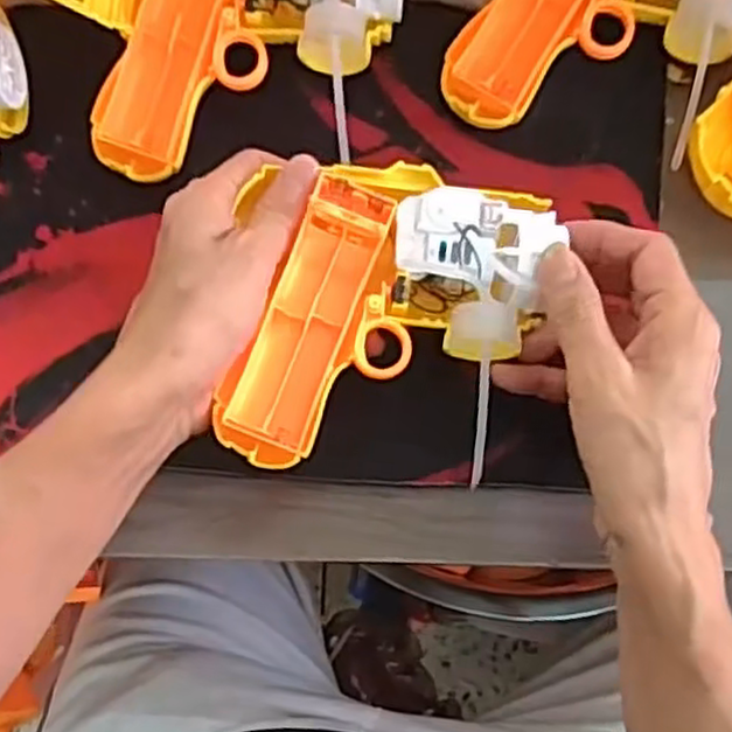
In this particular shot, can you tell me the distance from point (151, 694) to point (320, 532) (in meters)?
0.173

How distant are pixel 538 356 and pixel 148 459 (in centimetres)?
16.5

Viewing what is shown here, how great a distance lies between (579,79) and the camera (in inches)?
16.16

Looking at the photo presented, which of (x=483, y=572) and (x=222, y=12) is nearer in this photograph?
(x=222, y=12)

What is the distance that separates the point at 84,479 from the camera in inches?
12.10

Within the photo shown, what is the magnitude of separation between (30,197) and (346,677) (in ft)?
1.115

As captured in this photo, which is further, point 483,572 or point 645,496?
point 483,572

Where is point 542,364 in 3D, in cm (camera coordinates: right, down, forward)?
(7.5, 0.2, 35.6)

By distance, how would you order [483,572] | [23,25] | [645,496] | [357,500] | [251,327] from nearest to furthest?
[645,496] → [251,327] → [357,500] → [23,25] → [483,572]

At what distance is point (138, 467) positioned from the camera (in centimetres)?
32.3

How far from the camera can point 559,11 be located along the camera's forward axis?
1.344 feet

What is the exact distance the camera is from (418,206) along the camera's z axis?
0.357 metres

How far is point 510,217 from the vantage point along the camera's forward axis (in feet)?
1.178

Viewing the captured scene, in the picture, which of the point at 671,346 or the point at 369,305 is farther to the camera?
the point at 369,305

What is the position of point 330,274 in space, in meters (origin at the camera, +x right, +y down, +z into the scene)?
(-0.014, -0.035, 0.361)

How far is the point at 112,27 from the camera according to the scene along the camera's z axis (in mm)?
405

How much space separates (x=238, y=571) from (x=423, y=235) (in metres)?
0.281

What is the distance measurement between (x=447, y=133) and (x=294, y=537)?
202 mm

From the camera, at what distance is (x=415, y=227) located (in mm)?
357

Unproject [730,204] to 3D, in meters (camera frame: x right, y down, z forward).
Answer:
(0.160, -0.067, 0.383)

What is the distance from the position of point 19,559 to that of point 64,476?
0.113 feet

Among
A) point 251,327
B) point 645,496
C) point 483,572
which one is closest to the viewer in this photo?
point 645,496

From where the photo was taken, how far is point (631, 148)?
417mm
